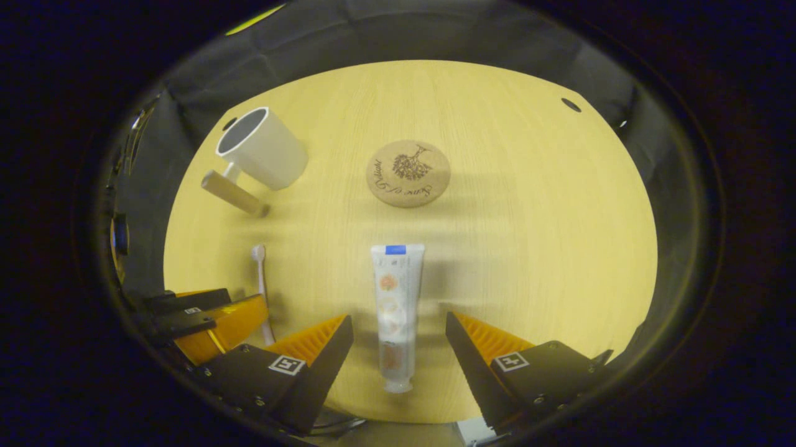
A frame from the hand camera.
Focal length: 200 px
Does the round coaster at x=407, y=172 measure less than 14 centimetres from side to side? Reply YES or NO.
YES
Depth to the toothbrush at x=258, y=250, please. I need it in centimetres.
About 20 centimetres from the camera.
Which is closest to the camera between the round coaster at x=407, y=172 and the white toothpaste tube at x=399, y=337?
The nearer one is the white toothpaste tube.
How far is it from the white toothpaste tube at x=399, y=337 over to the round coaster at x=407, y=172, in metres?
About 0.18 metres, straight-line.
